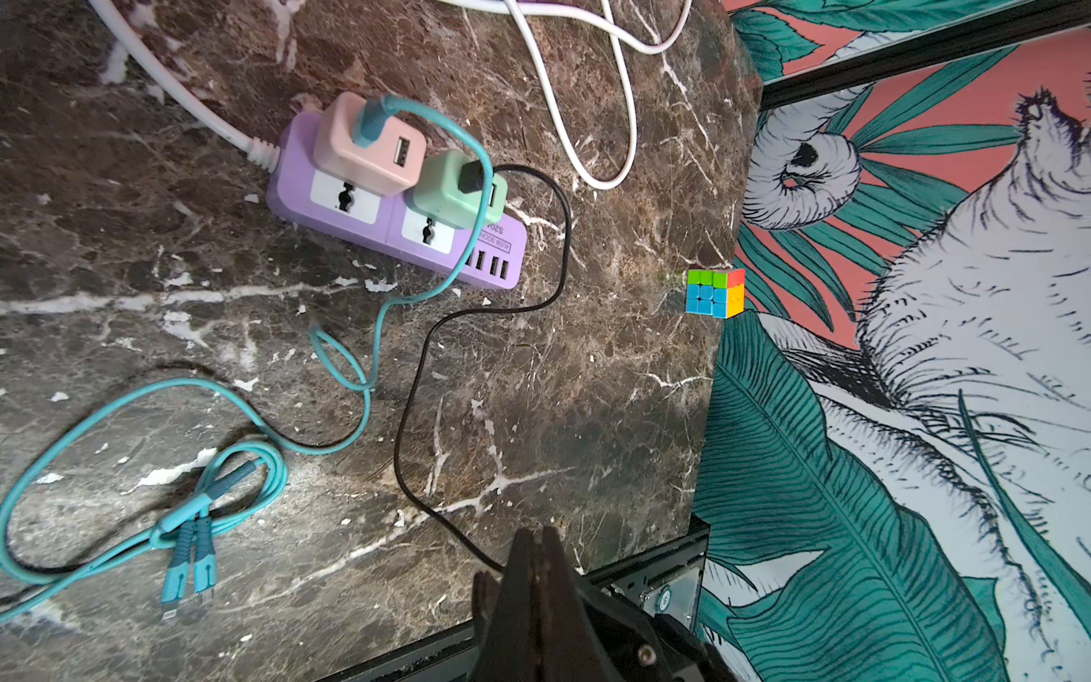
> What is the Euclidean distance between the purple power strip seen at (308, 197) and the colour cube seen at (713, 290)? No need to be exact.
464 mm.
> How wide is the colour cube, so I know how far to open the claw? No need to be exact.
72 mm.
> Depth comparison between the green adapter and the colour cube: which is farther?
The colour cube.
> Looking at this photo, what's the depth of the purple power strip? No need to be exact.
193 mm.
